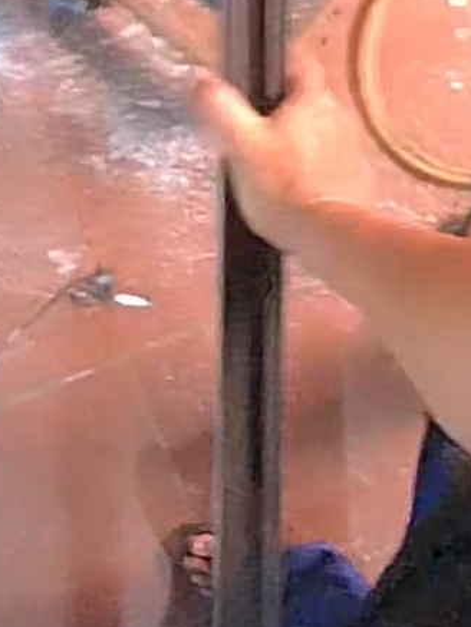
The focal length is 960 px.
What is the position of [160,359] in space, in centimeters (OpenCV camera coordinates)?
(-10.6, 6.5, 134.1)

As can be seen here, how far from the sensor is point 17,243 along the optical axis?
1.32 metres

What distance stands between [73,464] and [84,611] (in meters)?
0.22

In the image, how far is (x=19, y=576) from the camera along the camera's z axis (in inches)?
53.52

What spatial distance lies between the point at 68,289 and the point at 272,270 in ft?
2.48

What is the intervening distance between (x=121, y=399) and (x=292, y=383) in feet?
0.79

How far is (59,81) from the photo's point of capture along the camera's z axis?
1.30m

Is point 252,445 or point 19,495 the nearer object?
point 252,445

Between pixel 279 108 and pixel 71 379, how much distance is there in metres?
0.83

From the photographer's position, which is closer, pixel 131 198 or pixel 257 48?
pixel 257 48

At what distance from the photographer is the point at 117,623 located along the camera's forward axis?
1355 millimetres

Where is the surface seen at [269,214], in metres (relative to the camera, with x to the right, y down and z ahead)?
(0.019, -0.057, 0.570)

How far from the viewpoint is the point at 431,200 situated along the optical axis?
132.0 centimetres

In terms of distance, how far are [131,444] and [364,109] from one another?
0.56 meters

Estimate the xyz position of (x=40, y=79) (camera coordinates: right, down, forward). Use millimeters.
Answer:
(-258, -307, 1284)

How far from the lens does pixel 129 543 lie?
1.36 meters

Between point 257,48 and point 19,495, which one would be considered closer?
point 257,48

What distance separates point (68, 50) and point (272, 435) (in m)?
0.85

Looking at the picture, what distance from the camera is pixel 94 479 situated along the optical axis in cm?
135.7

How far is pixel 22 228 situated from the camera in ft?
4.33

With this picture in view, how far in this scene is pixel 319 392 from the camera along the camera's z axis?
134.4cm
